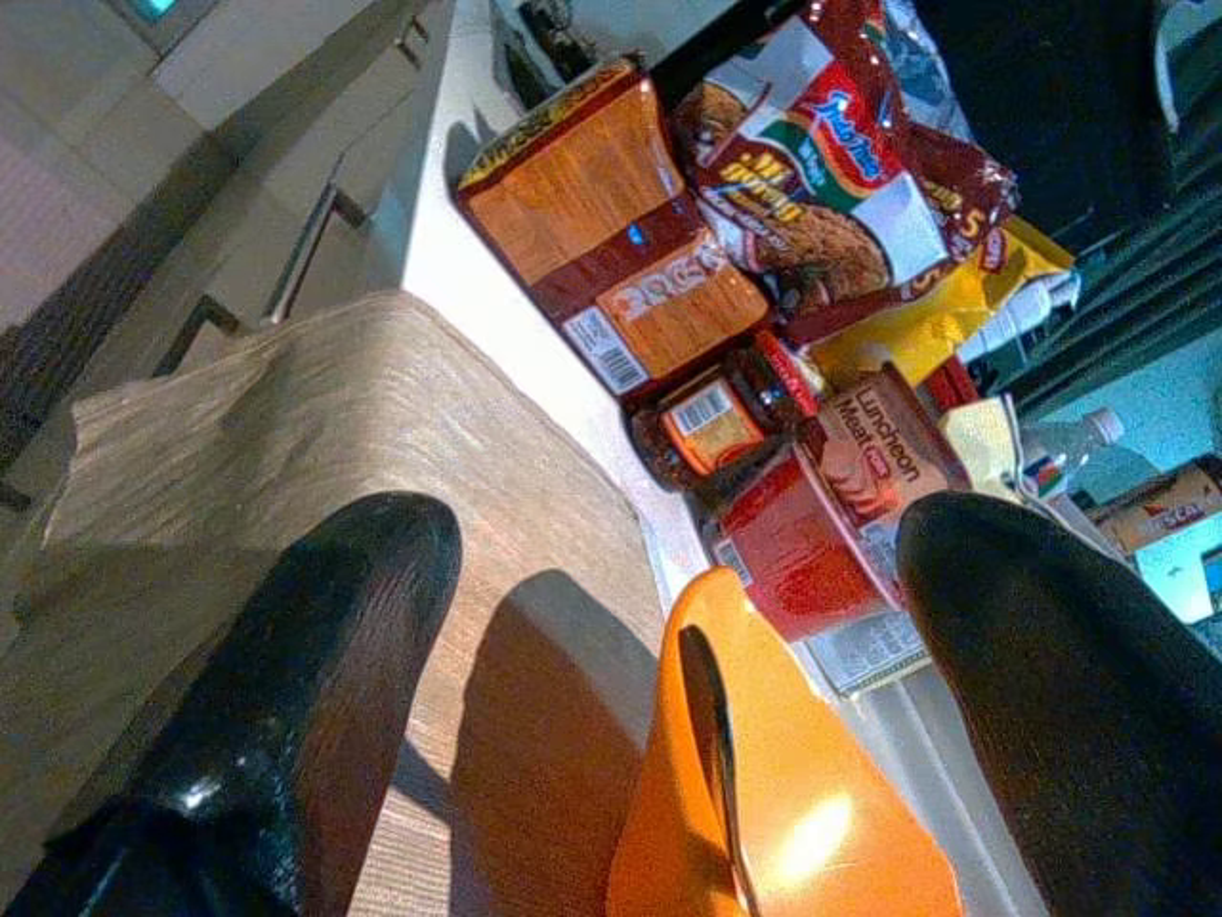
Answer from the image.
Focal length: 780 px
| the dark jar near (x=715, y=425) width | 6.2 centimeters. |
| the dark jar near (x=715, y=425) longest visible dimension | 11.0 centimeters. |
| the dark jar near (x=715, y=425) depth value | 46.8 centimeters. |
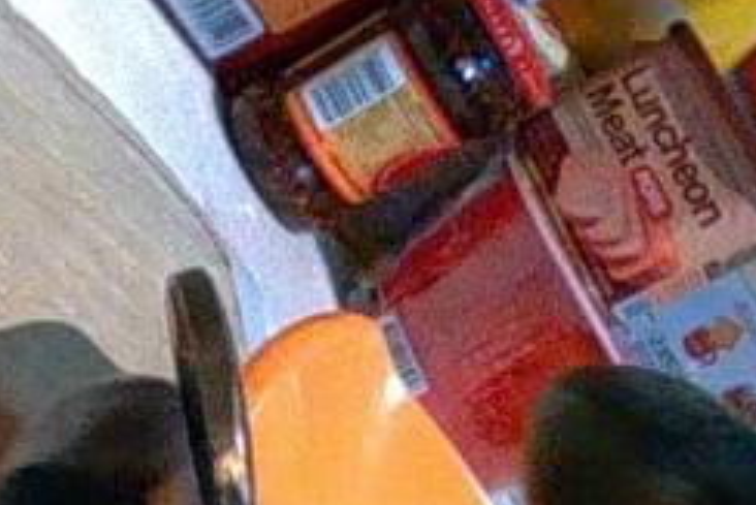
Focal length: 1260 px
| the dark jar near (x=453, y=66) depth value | 42.9 centimeters. |
